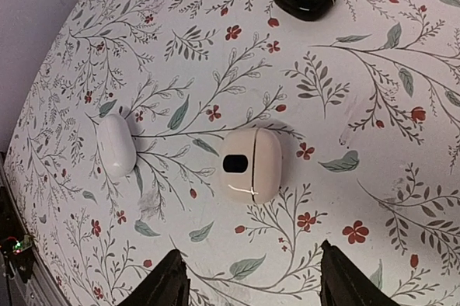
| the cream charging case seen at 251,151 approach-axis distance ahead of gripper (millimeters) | 90 |
